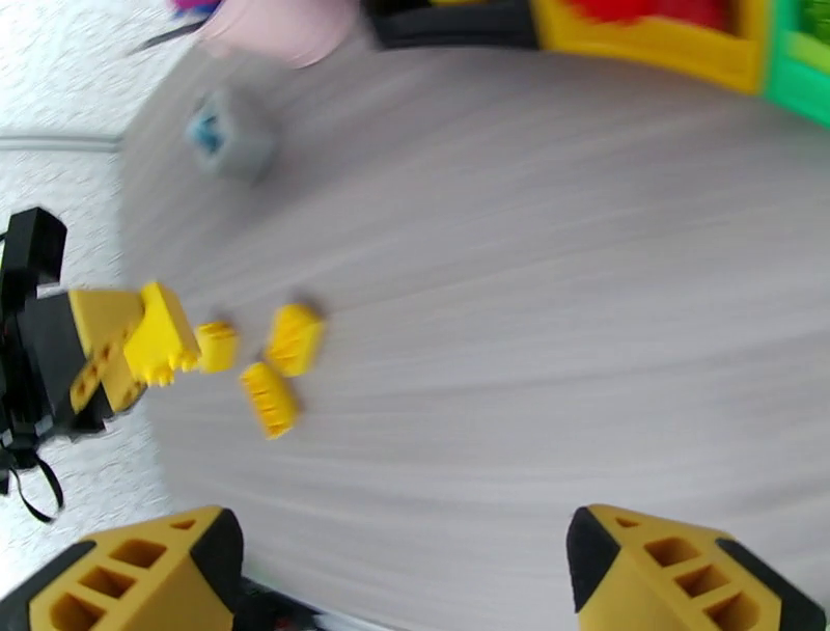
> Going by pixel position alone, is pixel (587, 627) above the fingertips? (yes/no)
No
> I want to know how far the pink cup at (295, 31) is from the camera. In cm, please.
26.9cm
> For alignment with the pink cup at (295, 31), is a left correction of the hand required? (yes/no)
Yes
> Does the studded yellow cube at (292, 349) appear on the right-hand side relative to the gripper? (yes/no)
No
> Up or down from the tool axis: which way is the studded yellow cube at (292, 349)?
Down
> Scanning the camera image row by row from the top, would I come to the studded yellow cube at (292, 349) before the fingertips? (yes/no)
Yes
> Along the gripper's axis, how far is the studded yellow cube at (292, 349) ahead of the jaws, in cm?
22.6cm
